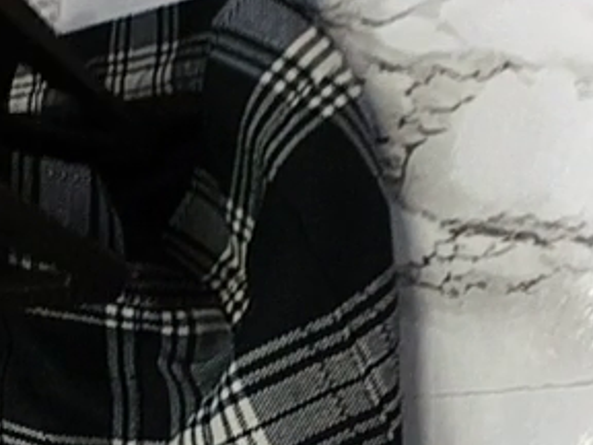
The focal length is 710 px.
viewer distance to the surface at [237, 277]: 9.3 in
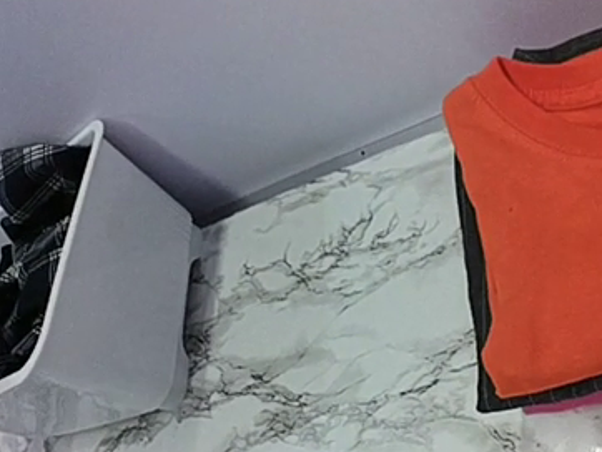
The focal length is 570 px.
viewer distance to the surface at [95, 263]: 18.4 in
